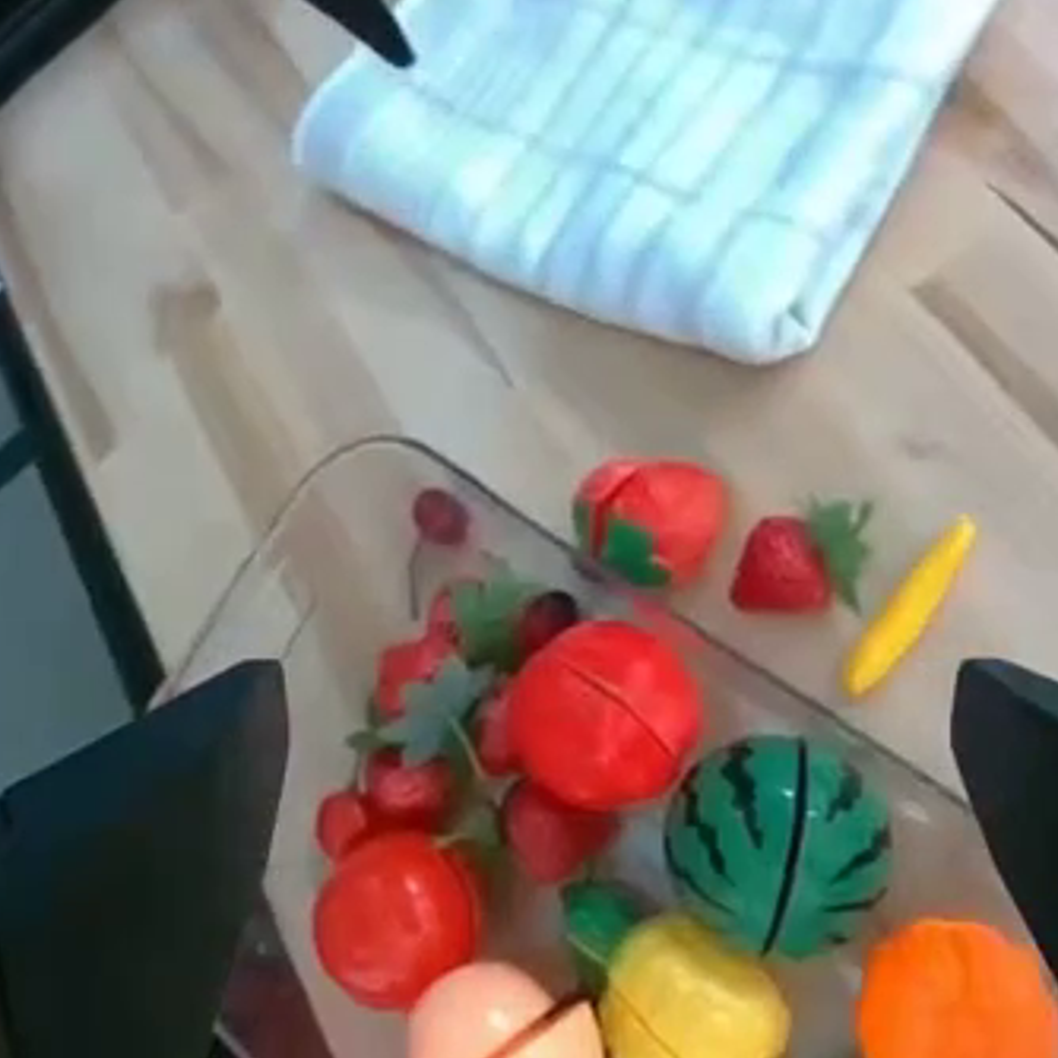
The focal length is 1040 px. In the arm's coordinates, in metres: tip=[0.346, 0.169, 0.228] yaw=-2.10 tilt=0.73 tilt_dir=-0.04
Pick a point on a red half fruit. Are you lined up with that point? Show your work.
Red half fruit: at (647, 517)
Going straight down, the gripper lands at: (886, 777)
Gap right in the image ≈ -0.063 m
Gap up in the image ≈ 0.080 m
Image right, in the arm's axes = (cos(yaw), sin(yaw)) = (cos(-2.10), sin(-2.10)) = (-0.505, -0.863)
Image up, in the arm's axes = (-sin(yaw), cos(yaw)) = (0.863, -0.505)
Move = gap right * image right + gap up * image up = -0.063 * (-0.505, -0.863) + 0.080 * (0.863, -0.505) = (0.101, 0.014) m
Goal = tip + move = (0.346, 0.169) + (0.101, 0.014) = (0.447, 0.183) m
Length of the move = sqrt(0.101^2 + 0.014^2) = 0.102 m
Lined up (within 0.02 m)? 0.102 >= 0.02, so no
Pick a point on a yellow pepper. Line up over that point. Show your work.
Yellow pepper: at (910, 600)
Going straight down, the gripper lands at: (886, 777)
Gap right in the image ≈ 0.013 m
Gap up in the image ≈ 0.054 m
Image right, in the arm's axes = (cos(yaw), sin(yaw)) = (cos(-2.10), sin(-2.10)) = (-0.505, -0.863)
Image up, in the arm's axes = (-sin(yaw), cos(yaw)) = (0.863, -0.505)
Move = gap right * image right + gap up * image up = 0.013 * (-0.505, -0.863) + 0.054 * (0.863, -0.505) = (0.040, -0.038) m
Goal = tip + move = (0.346, 0.169) + (0.040, -0.038) = (0.386, 0.131) m
Length of the move = sqrt(0.040^2 + (-0.038)^2) = 0.055 m
Lined up already (within 0.02 m)? 0.055 >= 0.02, so no
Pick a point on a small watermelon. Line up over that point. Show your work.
Small watermelon: at (783, 844)
Going straight down, the gripper lands at: (886, 777)
Gap right in the image ≈ -0.021 m
Gap up in the image ≈ -0.018 m
Image right, in the arm's axes = (cos(yaw), sin(yaw)) = (cos(-2.10), sin(-2.10)) = (-0.505, -0.863)
Image up, in the arm's axes = (-sin(yaw), cos(yaw)) = (0.863, -0.505)
Move = gap right * image right + gap up * image up = -0.021 * (-0.505, -0.863) + (-0.018) * (0.863, -0.505) = (-0.005, 0.027) m
Goal = tip + move = (0.346, 0.169) + (-0.005, 0.027) = (0.341, 0.196) m
Length of the move = sqrt((-0.005)^2 + 0.027^2) = 0.027 m
Lined up already (within 0.02 m)? 0.027 >= 0.02, so no
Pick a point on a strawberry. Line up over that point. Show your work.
Strawberry: at (806, 555)
Going straight down, the gripper lands at: (886, 777)
Gap right in the image ≈ -0.016 m
Gap up in the image ≈ 0.067 m
Image right, in the arm's axes = (cos(yaw), sin(yaw)) = (cos(-2.10), sin(-2.10)) = (-0.505, -0.863)
Image up, in the arm's axes = (-sin(yaw), cos(yaw)) = (0.863, -0.505)
Move = gap right * image right + gap up * image up = -0.016 * (-0.505, -0.863) + 0.067 * (0.863, -0.505) = (0.066, -0.020) m
Goal = tip + move = (0.346, 0.169) + (0.066, -0.020) = (0.412, 0.149) m
Length of the move = sqrt(0.066^2 + (-0.020)^2) = 0.069 m
Lined up already (within 0.02 m)? 0.069 >= 0.02, so no
